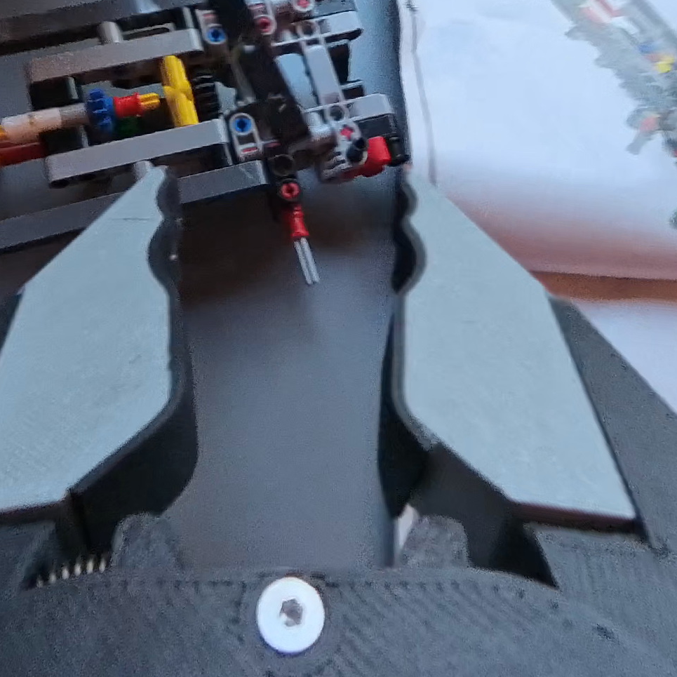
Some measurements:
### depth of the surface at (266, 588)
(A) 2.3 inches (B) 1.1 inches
(A) 2.3 inches

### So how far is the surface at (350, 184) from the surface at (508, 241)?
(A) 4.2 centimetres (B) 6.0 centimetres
(B) 6.0 centimetres

